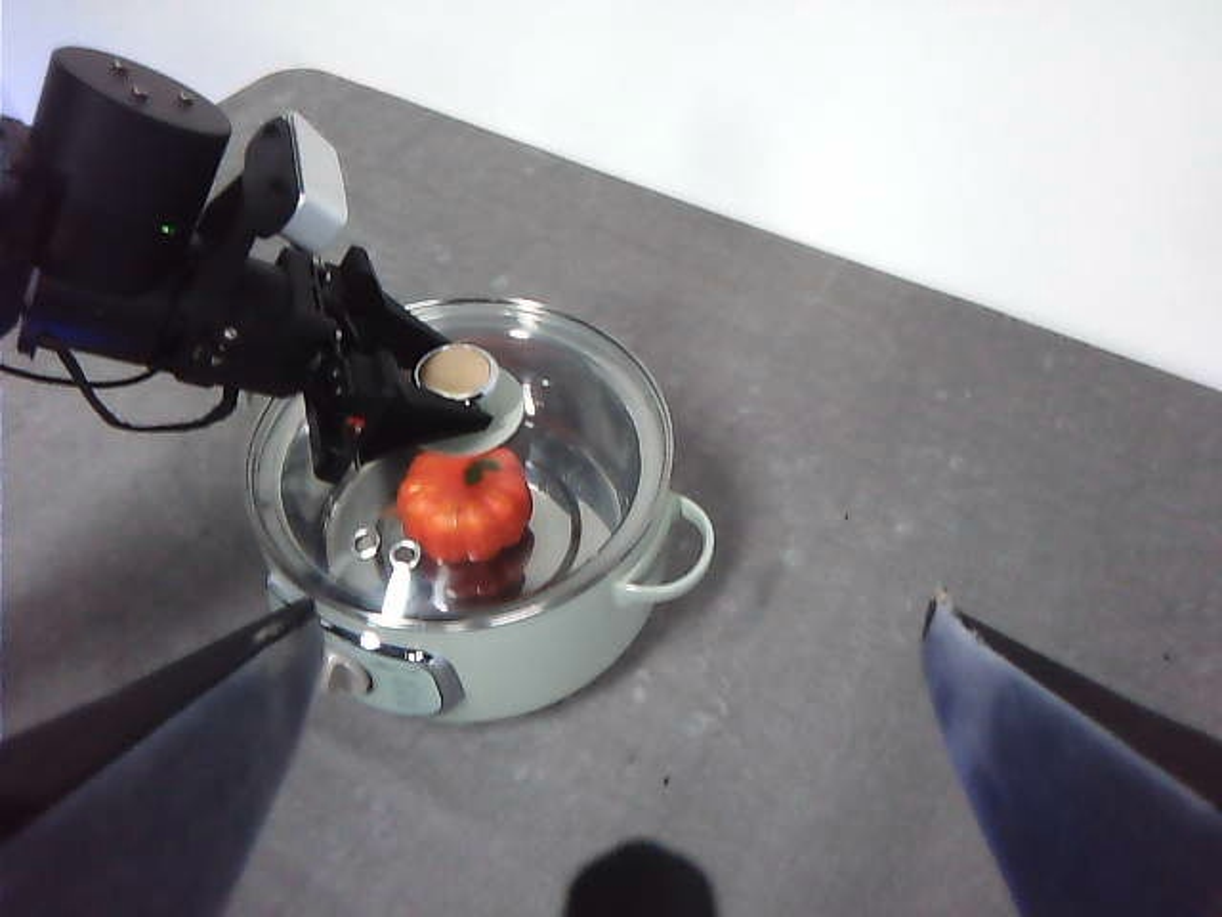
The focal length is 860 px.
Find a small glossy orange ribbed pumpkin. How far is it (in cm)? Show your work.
Location: (466, 503)
Endpoints: (397, 509), (531, 502)
Apparent span = sqrt((531 - 397)^2 + (509 - 502)^2) = 134 px
True span ≈ 7.9 cm
Depth = focal length * true span / apparent span = 860 * 7.9 / 134 = 50.7 cm
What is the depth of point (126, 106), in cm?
30.5
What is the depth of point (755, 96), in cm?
76.5
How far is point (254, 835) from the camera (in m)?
0.11
